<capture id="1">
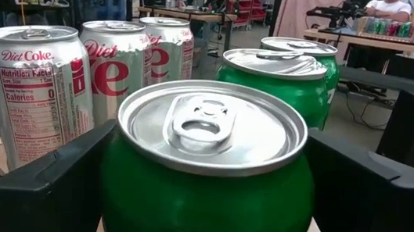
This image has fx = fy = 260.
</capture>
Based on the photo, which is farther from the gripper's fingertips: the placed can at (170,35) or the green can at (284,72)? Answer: placed can
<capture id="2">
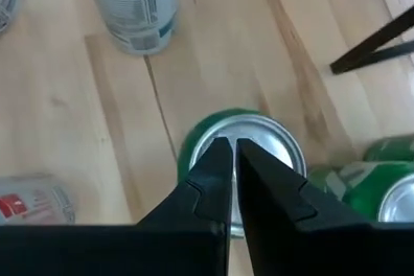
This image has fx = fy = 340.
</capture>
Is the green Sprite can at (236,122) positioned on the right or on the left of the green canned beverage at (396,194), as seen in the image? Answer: left
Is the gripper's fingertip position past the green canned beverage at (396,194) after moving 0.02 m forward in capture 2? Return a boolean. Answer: False
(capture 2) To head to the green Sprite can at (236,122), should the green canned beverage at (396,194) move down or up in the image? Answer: up
